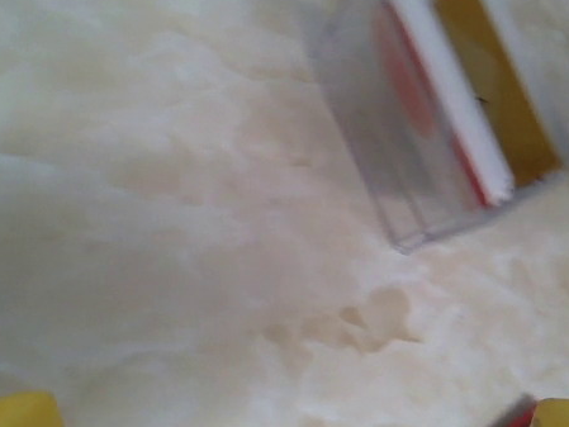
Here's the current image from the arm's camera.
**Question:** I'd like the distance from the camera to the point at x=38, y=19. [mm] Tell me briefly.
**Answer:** 182 mm from the camera.

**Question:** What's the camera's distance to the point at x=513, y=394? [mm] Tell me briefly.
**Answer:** Roughly 242 mm from the viewpoint.

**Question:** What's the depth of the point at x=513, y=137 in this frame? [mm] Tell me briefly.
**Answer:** Estimated at 198 mm.

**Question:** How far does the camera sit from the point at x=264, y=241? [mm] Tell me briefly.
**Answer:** I'd say 199 mm.

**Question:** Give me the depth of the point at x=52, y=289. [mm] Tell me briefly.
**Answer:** The depth is 155 mm.

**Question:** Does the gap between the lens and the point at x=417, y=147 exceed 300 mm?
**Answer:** no

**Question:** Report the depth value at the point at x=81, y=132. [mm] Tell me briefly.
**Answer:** It's 176 mm away.

